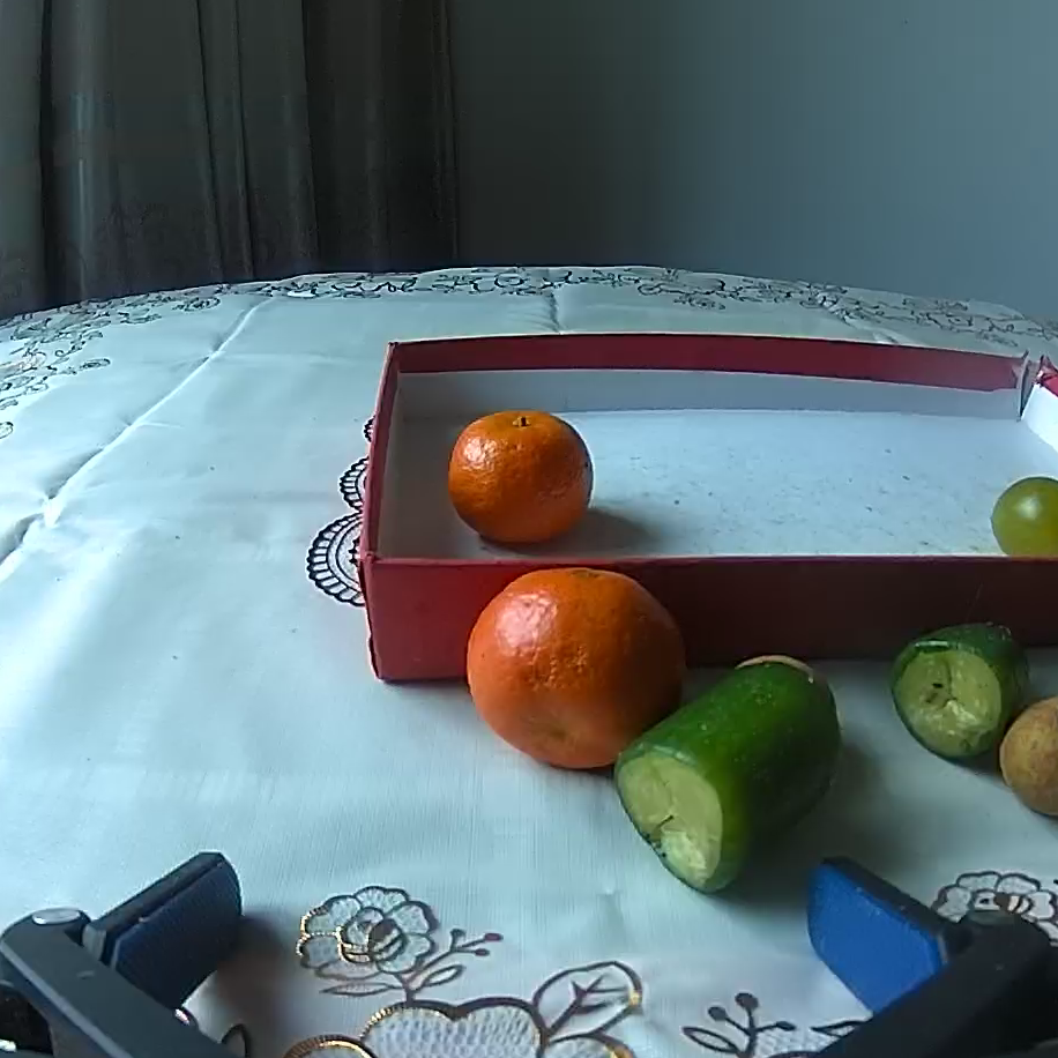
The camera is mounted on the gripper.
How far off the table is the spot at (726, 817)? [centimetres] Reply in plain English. Relative to the table, the height of the spot at (726, 817) is 2.2 cm.
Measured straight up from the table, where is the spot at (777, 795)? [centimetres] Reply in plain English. Relative to the table, the height of the spot at (777, 795) is 1.9 cm.
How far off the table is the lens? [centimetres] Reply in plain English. The lens's height over the table is 12.9 cm.
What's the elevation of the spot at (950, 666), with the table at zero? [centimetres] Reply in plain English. The spot at (950, 666) is 2.1 cm above the table.
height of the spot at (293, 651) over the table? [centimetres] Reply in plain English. Relative to the table, the height of the spot at (293, 651) is 0.0 cm.
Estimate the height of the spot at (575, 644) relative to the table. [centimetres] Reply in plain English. Measured up from the table, the spot at (575, 644) is at 3.3 cm.
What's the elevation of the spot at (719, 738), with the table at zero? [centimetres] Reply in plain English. Relative to the table, the height of the spot at (719, 738) is 2.9 cm.
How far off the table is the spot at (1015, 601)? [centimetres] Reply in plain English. Measured up from the table, the spot at (1015, 601) is at 2.0 cm.
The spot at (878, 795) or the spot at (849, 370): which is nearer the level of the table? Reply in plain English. The one that's lower is the spot at (878, 795).
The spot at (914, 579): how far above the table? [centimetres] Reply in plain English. The spot at (914, 579) is 2.7 cm above the table.
